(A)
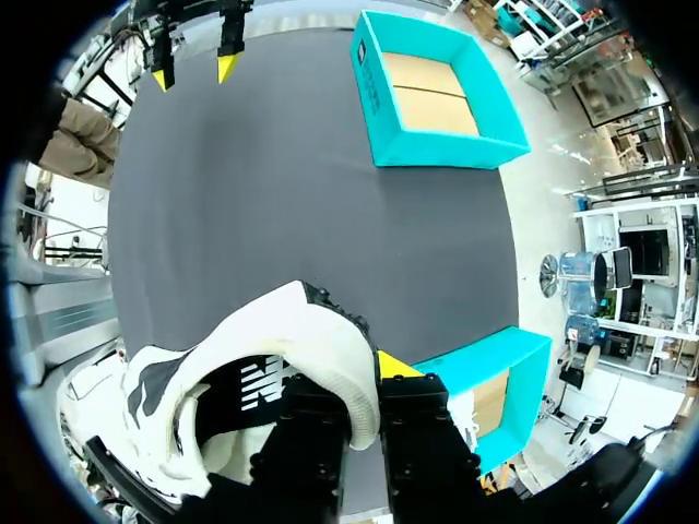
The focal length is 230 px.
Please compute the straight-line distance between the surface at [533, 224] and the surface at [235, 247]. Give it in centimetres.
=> 204.3 cm
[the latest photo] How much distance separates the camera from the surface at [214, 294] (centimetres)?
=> 34.5 cm
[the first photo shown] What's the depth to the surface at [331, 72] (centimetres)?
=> 37.1 cm
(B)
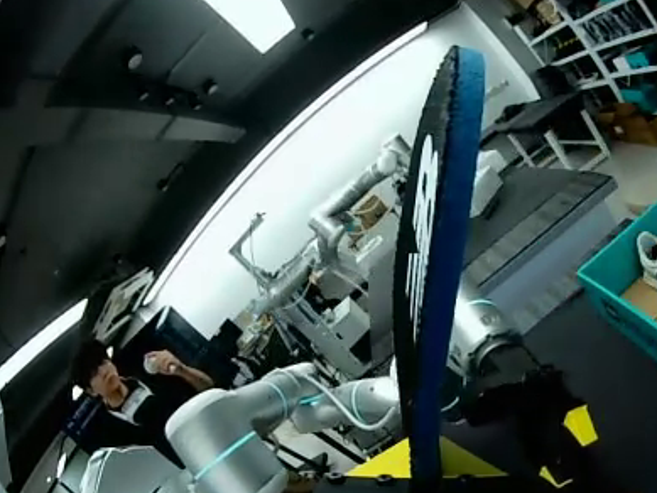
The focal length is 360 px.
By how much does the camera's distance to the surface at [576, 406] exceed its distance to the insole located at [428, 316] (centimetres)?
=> 19.3 cm
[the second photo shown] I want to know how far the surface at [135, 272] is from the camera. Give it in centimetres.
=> 465.0 cm
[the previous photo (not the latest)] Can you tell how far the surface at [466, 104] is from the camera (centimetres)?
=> 44.0 cm
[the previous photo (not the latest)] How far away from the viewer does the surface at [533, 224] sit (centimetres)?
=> 153.6 cm
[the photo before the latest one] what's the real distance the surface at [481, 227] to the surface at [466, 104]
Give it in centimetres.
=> 33.1 cm
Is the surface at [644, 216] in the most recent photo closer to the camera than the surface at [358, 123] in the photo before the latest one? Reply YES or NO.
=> NO
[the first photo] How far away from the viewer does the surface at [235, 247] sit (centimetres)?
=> 35.1 cm
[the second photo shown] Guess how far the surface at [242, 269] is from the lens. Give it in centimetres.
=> 520.6 cm
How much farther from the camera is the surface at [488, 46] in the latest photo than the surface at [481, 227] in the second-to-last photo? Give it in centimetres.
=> 359.3 cm
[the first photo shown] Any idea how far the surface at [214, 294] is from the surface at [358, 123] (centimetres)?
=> 42.3 cm
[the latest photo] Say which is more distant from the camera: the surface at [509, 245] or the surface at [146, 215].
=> the surface at [146, 215]
